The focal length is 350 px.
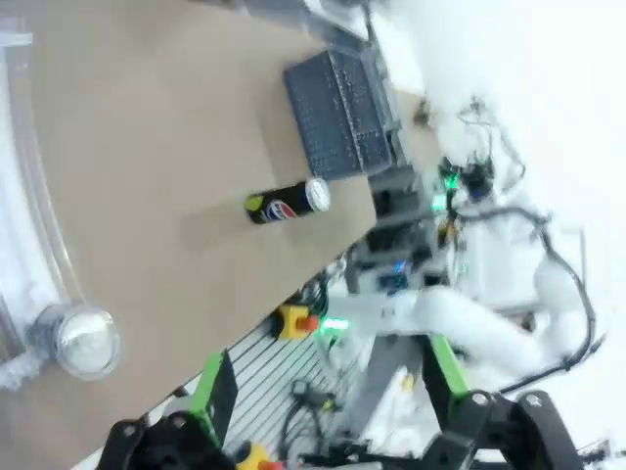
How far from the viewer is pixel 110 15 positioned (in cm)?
36.9

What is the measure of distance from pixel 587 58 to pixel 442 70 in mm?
1792

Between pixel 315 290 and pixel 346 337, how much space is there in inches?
6.37

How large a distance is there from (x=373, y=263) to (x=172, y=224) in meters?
2.74

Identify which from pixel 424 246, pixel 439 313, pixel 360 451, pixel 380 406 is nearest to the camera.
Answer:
pixel 439 313

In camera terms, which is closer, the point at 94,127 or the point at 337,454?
the point at 94,127

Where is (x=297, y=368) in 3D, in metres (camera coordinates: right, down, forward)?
(-0.059, 0.305, 0.900)

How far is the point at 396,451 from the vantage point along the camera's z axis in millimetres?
1054

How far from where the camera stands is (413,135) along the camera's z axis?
7.617ft

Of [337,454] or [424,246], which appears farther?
[424,246]

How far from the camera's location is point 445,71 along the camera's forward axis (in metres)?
3.57

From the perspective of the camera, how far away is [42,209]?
0.30 metres

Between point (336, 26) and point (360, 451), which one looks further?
point (336, 26)

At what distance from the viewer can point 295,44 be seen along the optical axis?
81.1cm

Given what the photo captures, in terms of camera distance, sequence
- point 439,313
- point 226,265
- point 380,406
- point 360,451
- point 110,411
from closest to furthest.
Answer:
point 110,411 → point 226,265 → point 439,313 → point 360,451 → point 380,406

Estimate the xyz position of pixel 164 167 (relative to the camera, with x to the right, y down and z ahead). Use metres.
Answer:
(-0.221, -0.121, 0.460)

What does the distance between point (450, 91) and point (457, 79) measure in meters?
0.17

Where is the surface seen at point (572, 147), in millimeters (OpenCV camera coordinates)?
(2798, -1173, 3100)

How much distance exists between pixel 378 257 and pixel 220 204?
2618 millimetres

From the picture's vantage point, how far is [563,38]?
274.2 cm

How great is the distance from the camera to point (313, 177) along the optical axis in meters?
0.80

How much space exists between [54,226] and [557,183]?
4280 millimetres

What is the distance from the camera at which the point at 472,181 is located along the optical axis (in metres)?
0.90
